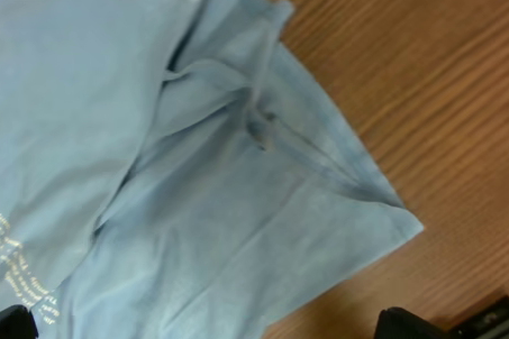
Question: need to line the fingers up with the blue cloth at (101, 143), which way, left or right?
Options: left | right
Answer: left

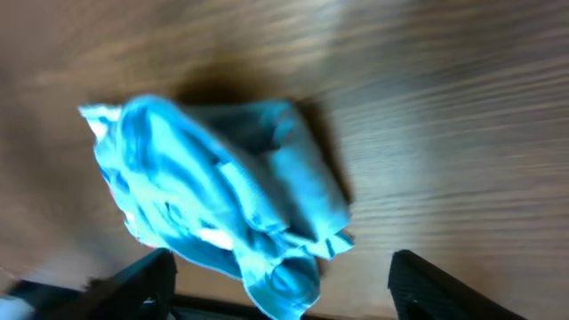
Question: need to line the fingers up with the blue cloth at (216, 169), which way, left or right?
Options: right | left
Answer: left

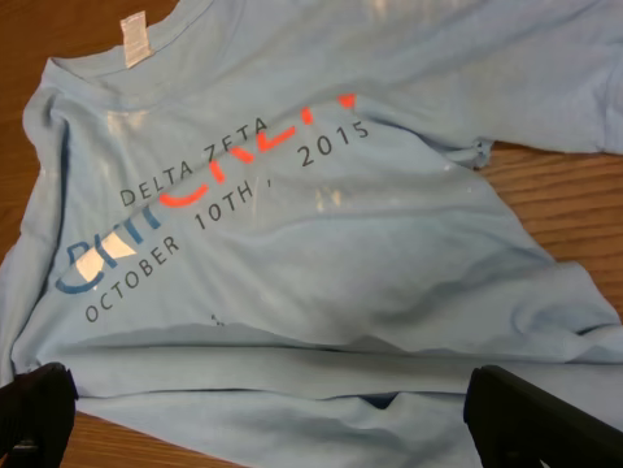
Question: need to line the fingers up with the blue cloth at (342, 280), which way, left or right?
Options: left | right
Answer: right

